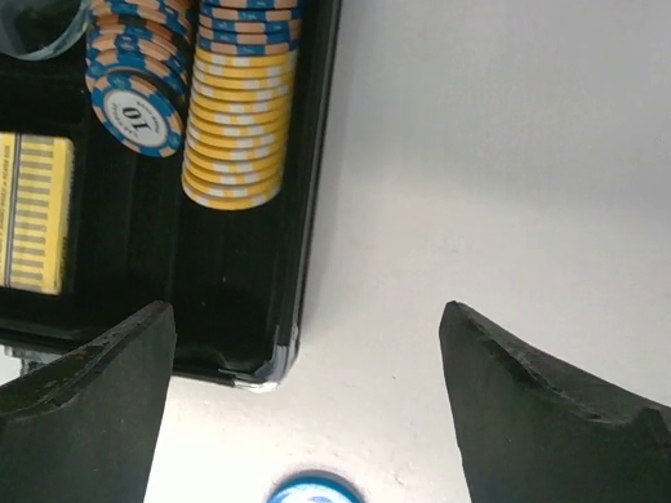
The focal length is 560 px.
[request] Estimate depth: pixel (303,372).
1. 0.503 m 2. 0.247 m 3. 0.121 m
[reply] 2
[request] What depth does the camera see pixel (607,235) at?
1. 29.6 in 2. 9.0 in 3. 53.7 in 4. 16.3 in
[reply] 2
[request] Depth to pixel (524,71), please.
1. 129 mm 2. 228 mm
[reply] 2
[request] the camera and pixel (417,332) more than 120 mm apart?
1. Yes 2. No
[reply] 1
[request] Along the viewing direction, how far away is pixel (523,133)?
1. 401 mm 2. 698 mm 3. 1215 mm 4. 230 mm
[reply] 4
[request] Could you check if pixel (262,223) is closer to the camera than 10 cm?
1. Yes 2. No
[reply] 2
